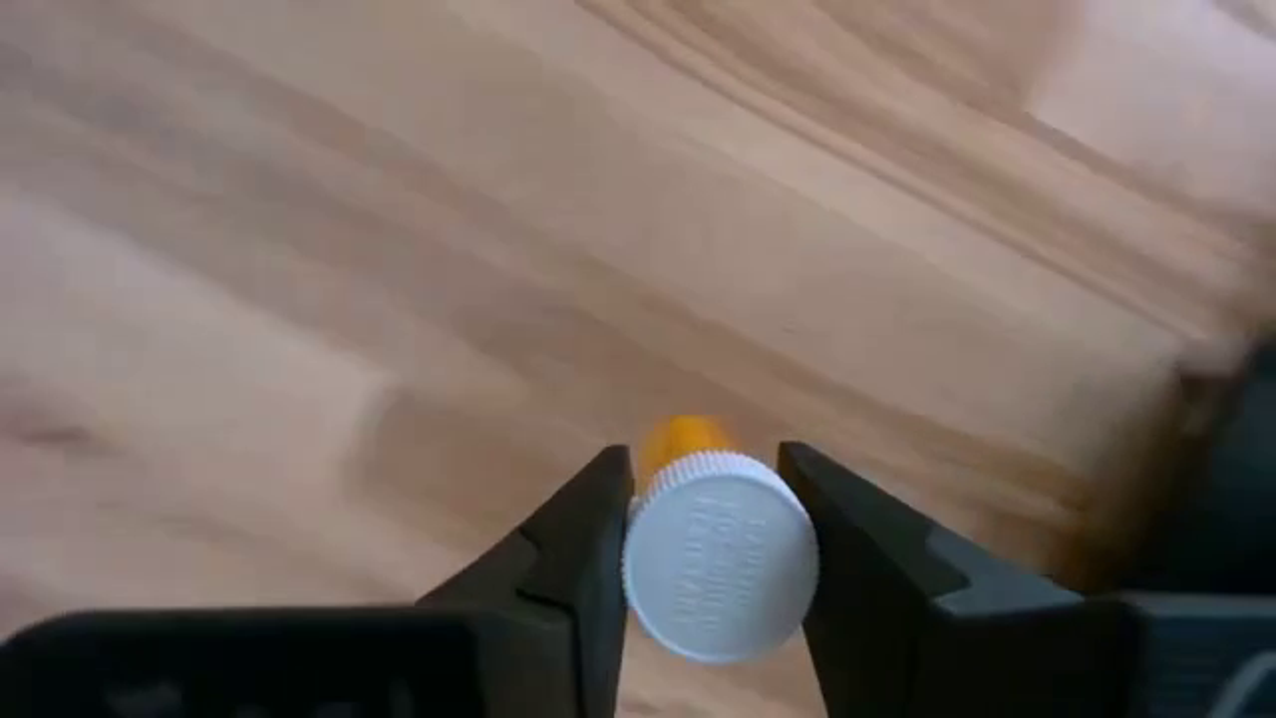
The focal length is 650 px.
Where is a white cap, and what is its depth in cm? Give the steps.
Position in the image: (720, 571)
Edges: (681, 652), (761, 466)
Apparent size = sqrt((761 - 681)**2 + (652 - 466)**2) = 202 px
Physical size ~ 2.6 cm
Distance from the camera = focal length * physical size / apparent size = 650 * 2.6 / 202 = 8.4 cm
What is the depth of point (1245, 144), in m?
0.145
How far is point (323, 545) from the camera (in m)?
0.165
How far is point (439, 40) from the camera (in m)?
0.156
